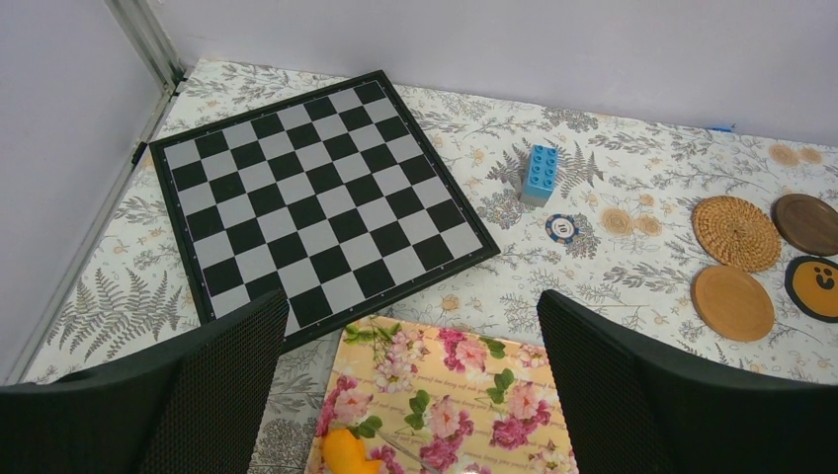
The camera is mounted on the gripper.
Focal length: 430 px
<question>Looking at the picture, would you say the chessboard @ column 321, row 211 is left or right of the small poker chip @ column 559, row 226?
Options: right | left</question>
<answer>left</answer>
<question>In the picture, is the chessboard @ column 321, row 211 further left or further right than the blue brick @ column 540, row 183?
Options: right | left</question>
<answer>left</answer>
